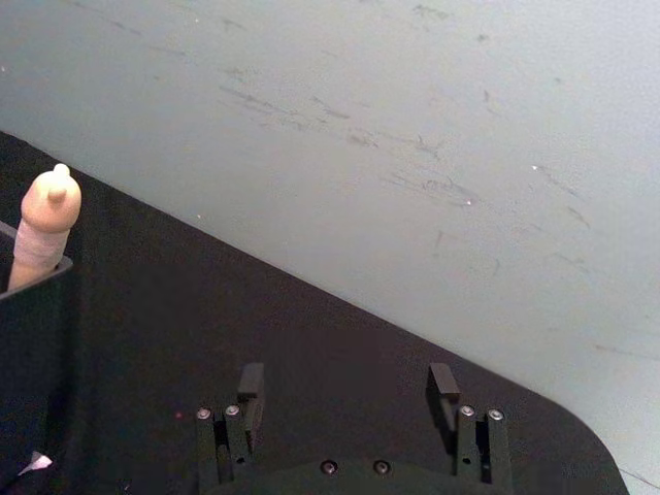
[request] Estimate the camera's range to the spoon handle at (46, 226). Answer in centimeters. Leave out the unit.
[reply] 13.9
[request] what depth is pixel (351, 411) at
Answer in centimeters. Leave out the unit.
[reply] 31.9
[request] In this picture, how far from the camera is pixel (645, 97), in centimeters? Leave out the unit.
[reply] 31.3
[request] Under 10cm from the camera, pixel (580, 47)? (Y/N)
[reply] N
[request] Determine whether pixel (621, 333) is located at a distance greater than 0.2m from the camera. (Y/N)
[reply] Y
